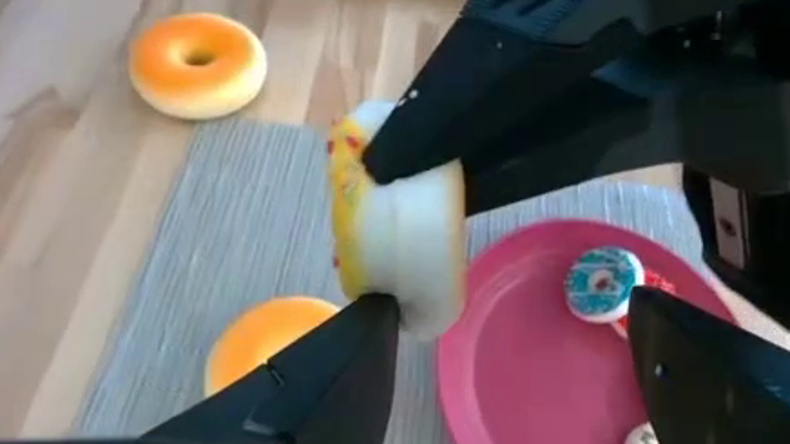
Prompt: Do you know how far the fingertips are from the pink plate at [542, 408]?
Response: Around 23.7 cm to the pink plate at [542, 408].

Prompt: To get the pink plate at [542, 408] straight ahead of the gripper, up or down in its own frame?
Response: For pointing at the pink plate at [542, 408], the required vertical shift in the gripper frame is down.

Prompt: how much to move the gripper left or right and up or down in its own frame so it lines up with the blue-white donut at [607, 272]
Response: To center the blue-white donut at [607, 272] on the tool axis, the gripper moves 7.2 cm right and 9.9 cm down.

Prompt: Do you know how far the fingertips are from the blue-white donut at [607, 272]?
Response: Around 25.6 cm to the blue-white donut at [607, 272].

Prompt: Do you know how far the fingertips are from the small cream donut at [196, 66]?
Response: Around 34.2 cm to the small cream donut at [196, 66].

